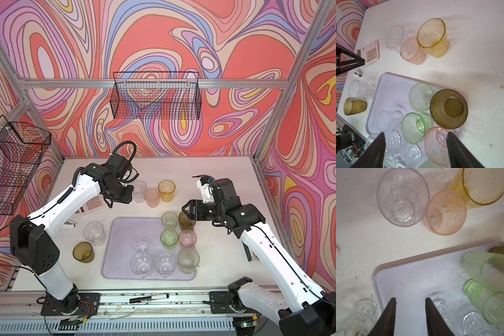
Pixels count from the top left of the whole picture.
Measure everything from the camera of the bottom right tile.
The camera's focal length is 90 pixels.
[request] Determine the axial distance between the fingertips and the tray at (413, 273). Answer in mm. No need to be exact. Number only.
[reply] 141
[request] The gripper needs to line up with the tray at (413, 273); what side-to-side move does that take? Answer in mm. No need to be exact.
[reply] right 11
